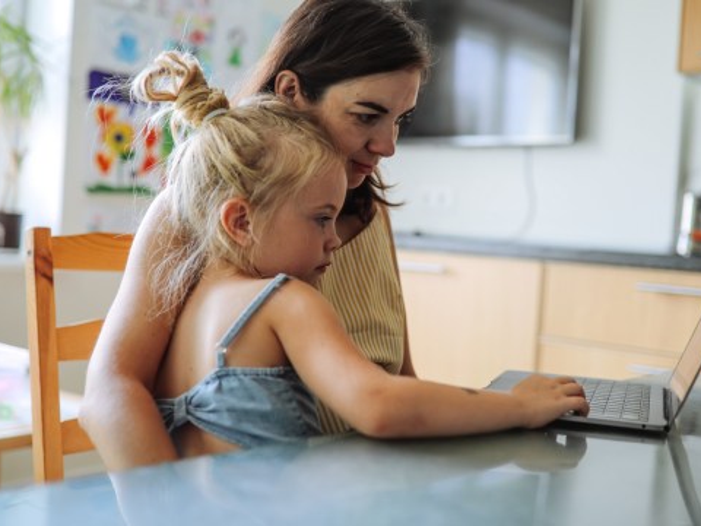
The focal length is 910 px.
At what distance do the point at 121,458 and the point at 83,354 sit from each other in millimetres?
523

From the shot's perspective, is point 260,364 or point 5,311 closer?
point 260,364

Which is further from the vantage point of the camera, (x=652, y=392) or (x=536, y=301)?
(x=536, y=301)

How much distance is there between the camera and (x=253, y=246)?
1033 mm

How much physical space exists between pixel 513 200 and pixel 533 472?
3032mm

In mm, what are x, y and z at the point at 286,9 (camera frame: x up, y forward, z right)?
(1044, 3762, -261)

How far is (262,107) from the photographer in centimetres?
111

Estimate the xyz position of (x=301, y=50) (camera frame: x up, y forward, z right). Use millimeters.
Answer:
(296, 1270, -68)

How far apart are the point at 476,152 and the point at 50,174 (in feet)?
5.62

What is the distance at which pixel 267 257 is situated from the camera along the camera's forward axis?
3.41 feet

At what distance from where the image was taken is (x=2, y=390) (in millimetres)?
2147

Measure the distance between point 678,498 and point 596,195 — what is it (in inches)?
115

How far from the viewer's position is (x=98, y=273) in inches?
120

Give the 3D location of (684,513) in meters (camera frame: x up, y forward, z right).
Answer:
(-0.18, 0.66, 0.24)

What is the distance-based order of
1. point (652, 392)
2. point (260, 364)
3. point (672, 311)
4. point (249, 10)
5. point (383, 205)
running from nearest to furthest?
point (260, 364), point (652, 392), point (383, 205), point (672, 311), point (249, 10)

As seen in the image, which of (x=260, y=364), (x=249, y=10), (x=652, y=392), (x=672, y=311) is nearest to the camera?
(x=260, y=364)

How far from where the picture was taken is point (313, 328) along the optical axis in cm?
86

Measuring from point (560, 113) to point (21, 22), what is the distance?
1.96 meters

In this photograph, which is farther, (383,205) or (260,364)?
(383,205)

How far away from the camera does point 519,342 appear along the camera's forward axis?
10.2ft

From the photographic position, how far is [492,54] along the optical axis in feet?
12.0

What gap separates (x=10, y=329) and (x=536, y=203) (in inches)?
79.5

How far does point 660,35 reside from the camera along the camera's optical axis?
3.33 meters
